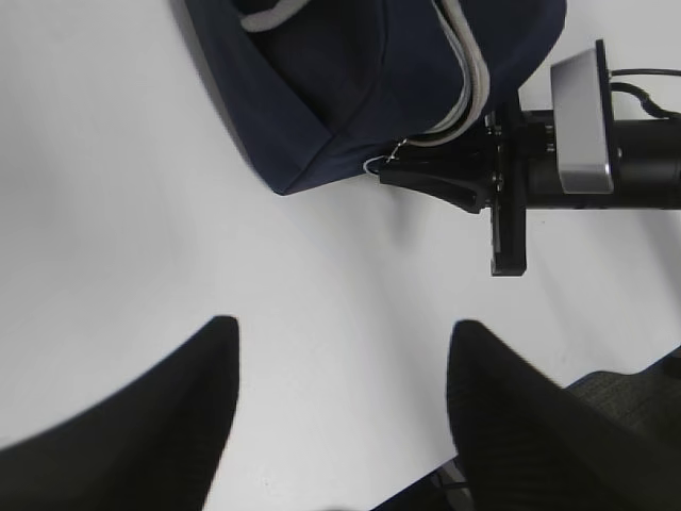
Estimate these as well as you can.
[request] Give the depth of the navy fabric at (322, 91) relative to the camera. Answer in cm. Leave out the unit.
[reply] 27.5
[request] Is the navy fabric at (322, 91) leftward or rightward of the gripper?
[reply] left
